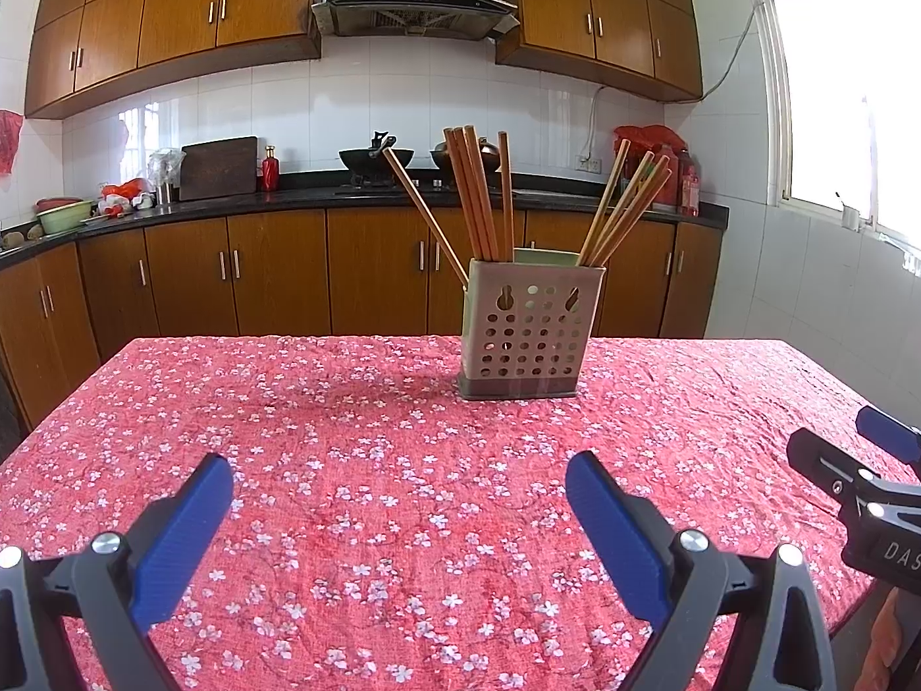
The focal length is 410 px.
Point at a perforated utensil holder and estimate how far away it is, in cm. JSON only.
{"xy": [532, 309], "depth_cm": 36.5}
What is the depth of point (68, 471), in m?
0.260
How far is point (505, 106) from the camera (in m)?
1.770
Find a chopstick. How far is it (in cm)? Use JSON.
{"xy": [415, 196], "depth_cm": 33.0}
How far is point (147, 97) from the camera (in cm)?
155.9
